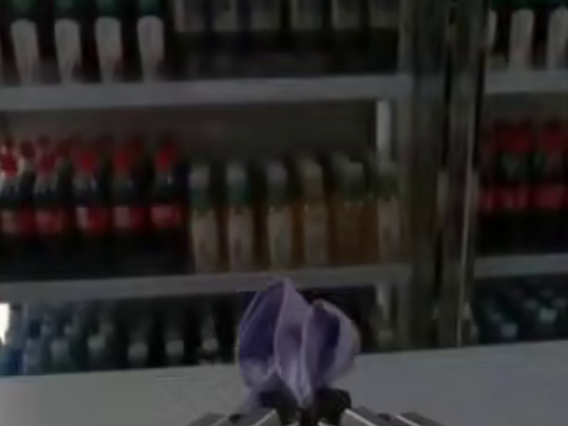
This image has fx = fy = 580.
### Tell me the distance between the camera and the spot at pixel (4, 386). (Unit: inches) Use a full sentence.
In this image, the depth of the spot at pixel (4, 386) is roughly 21.6 inches.

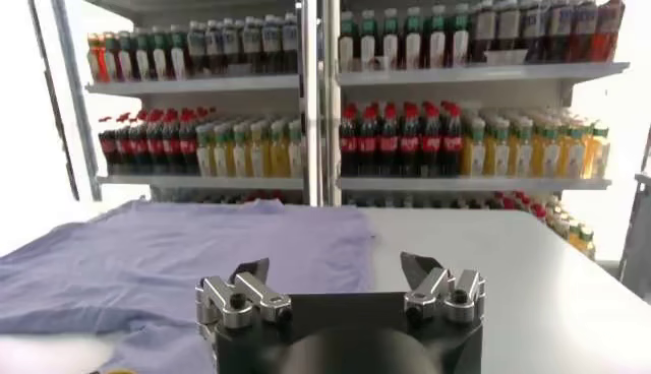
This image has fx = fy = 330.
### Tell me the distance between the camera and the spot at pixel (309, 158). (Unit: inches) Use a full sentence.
In this image, the depth of the spot at pixel (309, 158) is roughly 41.6 inches.

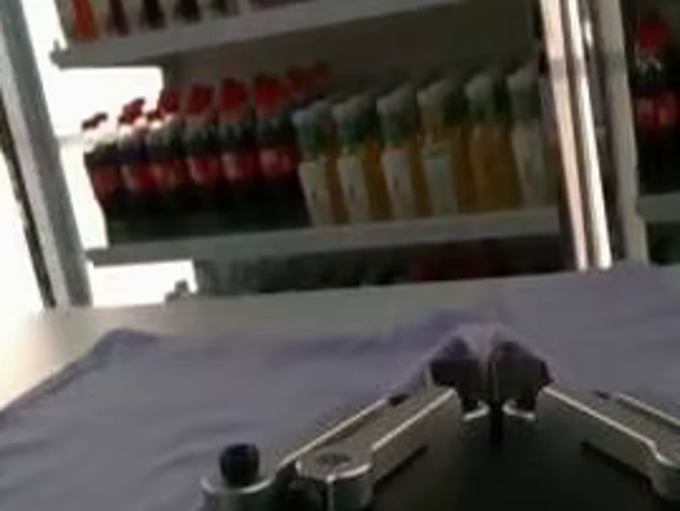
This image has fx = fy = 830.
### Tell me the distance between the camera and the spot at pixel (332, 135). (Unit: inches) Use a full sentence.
In this image, the depth of the spot at pixel (332, 135) is roughly 52.5 inches.

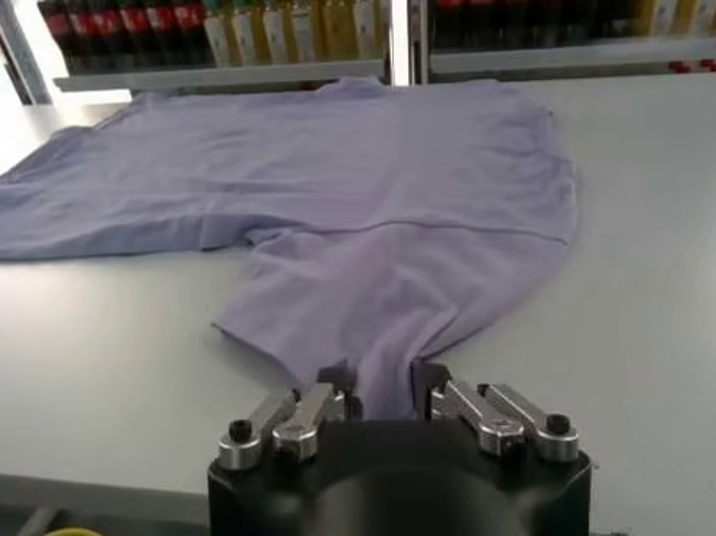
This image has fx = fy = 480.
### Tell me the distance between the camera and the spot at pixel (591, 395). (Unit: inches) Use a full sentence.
In this image, the depth of the spot at pixel (591, 395) is roughly 7.9 inches.

